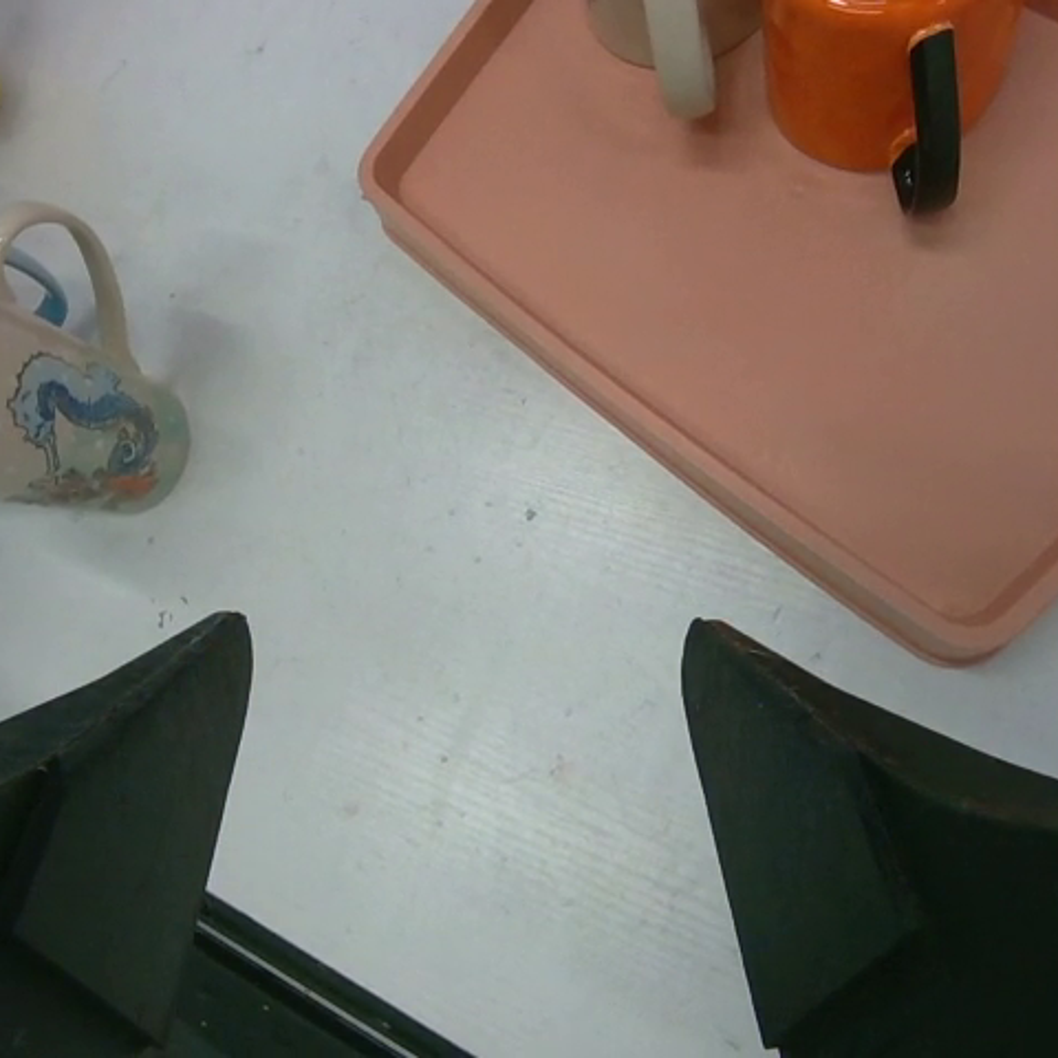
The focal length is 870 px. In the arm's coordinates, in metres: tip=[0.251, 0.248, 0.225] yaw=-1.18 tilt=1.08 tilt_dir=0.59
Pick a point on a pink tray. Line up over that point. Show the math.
Pink tray: at (940, 408)
Spot straight below the gripper: (660, 660)
Offset right in the picture ~ 0.109 m
Offset up in the picture ~ 0.091 m
Picture right, in the arm's axes = (cos(yaw), sin(yaw)) = (cos(-1.18), sin(-1.18)) = (0.381, -0.925)
Picture up, in the arm's axes = (-sin(yaw), cos(yaw)) = (0.925, 0.381)
Move = offset right * picture right + offset up * picture up = 0.109 * (0.381, -0.925) + 0.091 * (0.925, 0.381) = (0.126, -0.066) m
Goal = tip + move = (0.251, 0.248) + (0.126, -0.066) = (0.377, 0.182) m
Distance to move = sqrt(0.126**2 + (-0.066)**2) = 0.142 m
Lined up to begin with (within 0.02 m)? 0.142 >= 0.02, so no
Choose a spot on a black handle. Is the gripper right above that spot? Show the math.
Black handle: at (931, 164)
Spot straight below the gripper: (660, 660)
Offset right in the picture ~ 0.107 m
Offset up in the picture ~ 0.165 m
Picture right, in the arm's axes = (cos(yaw), sin(yaw)) = (cos(-1.18), sin(-1.18)) = (0.381, -0.925)
Picture up, in the arm's axes = (-sin(yaw), cos(yaw)) = (0.925, 0.381)
Move = offset right * picture right + offset up * picture up = 0.107 * (0.381, -0.925) + 0.165 * (0.925, 0.381) = (0.193, -0.036) m
Goal = tip + move = (0.251, 0.248) + (0.193, -0.036) = (0.444, 0.212) m
Distance to move = sqrt(0.193**2 + (-0.036)**2) = 0.196 m
Lined up (within 0.02 m)? 0.196 >= 0.02, so no
